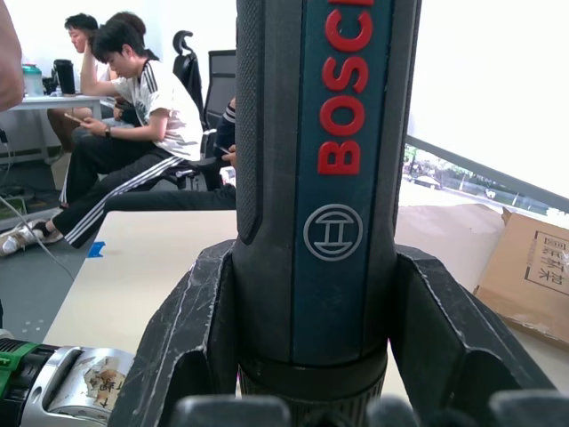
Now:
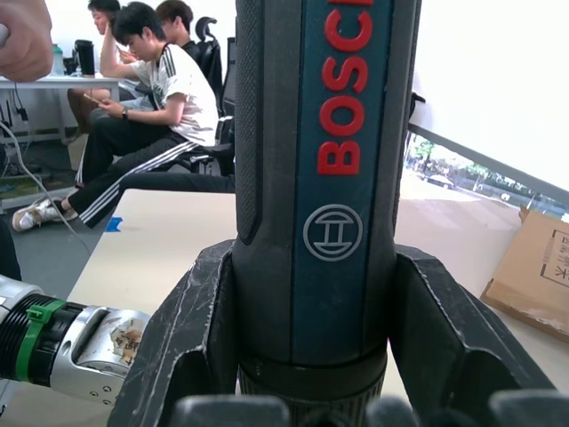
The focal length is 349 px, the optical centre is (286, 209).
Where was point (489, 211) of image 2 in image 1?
[473, 215]
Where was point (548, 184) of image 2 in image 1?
[529, 185]
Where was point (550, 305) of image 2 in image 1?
[536, 309]
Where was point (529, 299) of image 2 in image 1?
[515, 304]
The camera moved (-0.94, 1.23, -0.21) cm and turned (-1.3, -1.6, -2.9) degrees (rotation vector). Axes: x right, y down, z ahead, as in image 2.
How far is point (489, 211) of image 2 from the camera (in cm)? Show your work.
Match in image 1: (473, 215)
Lens distortion: small
Without the rotation = (473, 215) rotated by (1.3, 1.6, 2.9) degrees = (485, 217)
Shift in y = 217 - 211 = 6 px, too small to triangulate
Estimated depth ≈ 80.1 cm
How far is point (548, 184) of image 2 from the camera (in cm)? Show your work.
Match in image 1: (529, 185)
Lens distortion: small
Without the rotation = (529, 185) rotated by (1.3, 1.6, 2.9) degrees = (545, 189)
Shift in y = 189 - 184 = 5 px, too small to triangulate
Estimated depth ≈ 74.5 cm
